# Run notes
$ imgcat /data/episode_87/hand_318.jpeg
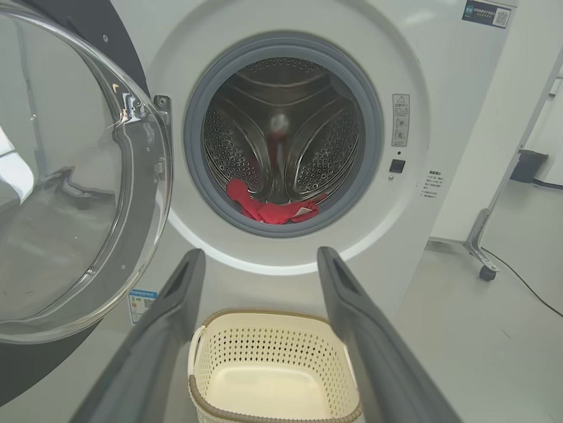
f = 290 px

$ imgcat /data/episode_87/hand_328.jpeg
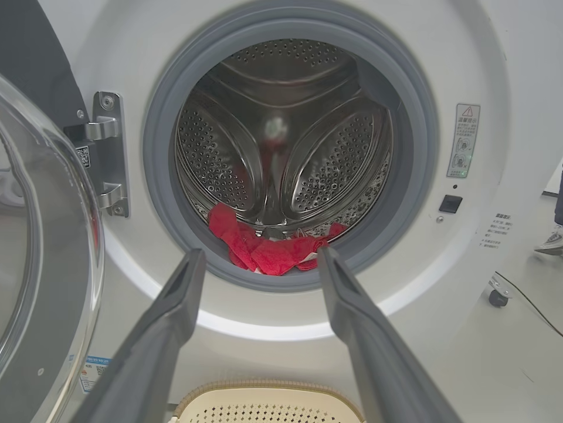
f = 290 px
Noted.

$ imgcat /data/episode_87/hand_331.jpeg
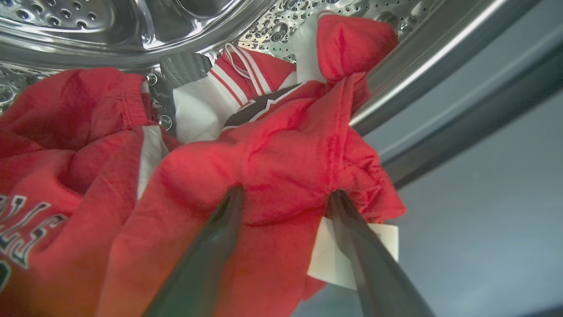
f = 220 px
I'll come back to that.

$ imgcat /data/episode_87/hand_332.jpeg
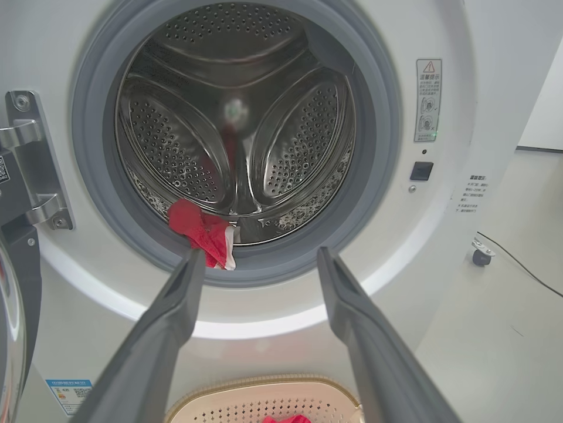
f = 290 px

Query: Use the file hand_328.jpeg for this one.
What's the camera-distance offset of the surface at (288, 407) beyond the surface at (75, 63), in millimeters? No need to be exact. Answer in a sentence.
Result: Depth difference is 201 millimetres.
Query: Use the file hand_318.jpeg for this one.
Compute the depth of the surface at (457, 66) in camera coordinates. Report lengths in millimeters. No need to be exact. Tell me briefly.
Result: Maybe 382 millimetres.
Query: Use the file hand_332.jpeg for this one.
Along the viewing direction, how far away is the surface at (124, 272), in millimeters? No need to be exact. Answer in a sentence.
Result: The depth is 298 millimetres.
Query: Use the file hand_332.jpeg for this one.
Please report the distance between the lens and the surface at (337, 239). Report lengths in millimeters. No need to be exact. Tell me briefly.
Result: Maybe 306 millimetres.
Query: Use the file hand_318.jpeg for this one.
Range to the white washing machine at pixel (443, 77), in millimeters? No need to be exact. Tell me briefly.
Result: Depth: 386 millimetres.
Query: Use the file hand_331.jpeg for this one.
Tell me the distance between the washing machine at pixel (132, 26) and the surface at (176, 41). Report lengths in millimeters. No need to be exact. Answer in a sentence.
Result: That's roughly 43 millimetres.
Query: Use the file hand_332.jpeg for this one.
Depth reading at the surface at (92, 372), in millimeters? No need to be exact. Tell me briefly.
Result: Estimated at 304 millimetres.
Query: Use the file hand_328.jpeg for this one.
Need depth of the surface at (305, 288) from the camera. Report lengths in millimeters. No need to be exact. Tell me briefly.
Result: Around 339 millimetres.
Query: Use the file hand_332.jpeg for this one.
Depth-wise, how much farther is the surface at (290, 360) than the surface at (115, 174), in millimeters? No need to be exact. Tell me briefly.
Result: Roughly 100 millimetres farther from the camera.
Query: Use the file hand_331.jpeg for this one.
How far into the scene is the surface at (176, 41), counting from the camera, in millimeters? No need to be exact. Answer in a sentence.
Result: The surface at (176, 41) sits about 236 millimetres away.
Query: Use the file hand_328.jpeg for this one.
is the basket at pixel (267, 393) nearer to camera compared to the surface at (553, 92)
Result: No
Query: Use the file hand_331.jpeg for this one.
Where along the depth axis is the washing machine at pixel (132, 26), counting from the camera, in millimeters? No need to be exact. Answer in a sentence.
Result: I'd say 216 millimetres.
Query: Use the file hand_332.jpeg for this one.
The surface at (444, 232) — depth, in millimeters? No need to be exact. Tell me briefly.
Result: 318 millimetres from the camera.
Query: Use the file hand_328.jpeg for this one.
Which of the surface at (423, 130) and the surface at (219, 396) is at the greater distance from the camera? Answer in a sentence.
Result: It would be the surface at (219, 396).
